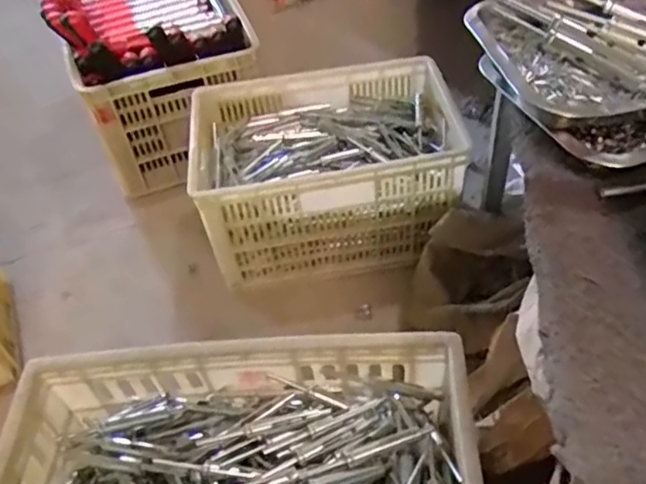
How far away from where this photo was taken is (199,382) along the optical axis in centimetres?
77.5

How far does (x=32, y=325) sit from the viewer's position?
4.174 feet

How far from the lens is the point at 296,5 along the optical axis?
1.867 m

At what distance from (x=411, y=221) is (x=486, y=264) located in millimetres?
150

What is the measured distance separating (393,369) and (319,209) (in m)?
0.352

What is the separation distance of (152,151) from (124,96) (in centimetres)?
13.3

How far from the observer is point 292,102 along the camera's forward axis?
117.7cm

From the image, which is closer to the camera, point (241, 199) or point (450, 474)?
point (450, 474)

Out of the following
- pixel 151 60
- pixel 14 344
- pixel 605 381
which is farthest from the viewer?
pixel 151 60

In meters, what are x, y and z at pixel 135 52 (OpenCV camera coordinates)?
(-0.356, -0.361, 1.189)

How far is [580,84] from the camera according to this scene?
1.550 ft

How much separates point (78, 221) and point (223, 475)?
746mm

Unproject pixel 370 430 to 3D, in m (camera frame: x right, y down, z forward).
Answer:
(0.054, 0.217, 0.703)

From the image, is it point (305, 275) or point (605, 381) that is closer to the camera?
point (605, 381)

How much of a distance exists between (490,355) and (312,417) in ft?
1.063

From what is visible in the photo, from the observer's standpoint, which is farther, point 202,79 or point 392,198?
point 202,79

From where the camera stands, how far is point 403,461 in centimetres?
67.6

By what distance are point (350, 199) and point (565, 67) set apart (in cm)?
54.5

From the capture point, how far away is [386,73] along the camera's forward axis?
115.5cm

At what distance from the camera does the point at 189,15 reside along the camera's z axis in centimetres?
127.5

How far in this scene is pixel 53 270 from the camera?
1263 mm

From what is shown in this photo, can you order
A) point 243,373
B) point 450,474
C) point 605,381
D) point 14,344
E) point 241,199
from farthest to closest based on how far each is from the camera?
point 14,344
point 241,199
point 243,373
point 450,474
point 605,381

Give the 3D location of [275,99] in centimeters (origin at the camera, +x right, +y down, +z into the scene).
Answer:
(-9.1, -27.2, 117.4)
